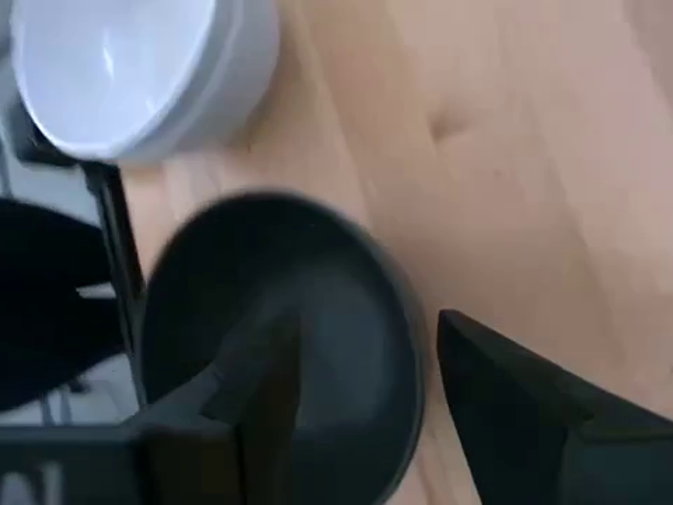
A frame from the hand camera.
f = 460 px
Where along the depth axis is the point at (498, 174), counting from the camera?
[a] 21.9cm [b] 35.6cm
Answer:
a
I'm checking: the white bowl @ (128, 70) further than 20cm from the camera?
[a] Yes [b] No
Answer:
a
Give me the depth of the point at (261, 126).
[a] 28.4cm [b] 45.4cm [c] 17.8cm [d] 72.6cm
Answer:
a
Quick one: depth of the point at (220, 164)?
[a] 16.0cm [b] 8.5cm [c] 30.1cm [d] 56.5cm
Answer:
c
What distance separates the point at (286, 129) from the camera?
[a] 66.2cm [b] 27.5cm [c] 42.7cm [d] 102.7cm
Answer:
b
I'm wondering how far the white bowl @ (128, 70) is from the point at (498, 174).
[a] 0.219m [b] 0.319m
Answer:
a
